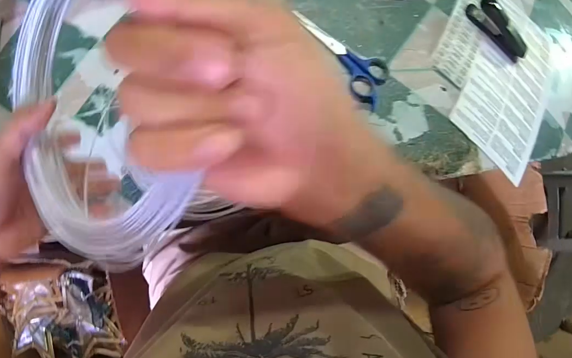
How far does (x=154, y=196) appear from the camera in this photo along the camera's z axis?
0.425 feet

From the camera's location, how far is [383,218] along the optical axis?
189mm

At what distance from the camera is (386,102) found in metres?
0.432

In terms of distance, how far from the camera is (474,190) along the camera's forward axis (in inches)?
40.52

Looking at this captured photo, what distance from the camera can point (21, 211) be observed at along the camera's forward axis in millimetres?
190

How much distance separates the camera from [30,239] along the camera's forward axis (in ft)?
0.664

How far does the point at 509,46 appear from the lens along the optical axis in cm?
42.9

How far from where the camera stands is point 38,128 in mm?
184

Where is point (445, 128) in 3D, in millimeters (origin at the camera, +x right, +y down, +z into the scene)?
(228, -71, 436)

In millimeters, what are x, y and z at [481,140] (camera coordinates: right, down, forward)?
(294, -57, 437)

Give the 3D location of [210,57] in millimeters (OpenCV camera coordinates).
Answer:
(-24, -41, 105)

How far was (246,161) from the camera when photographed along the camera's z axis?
0.145m

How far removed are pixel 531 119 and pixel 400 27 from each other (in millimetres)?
271
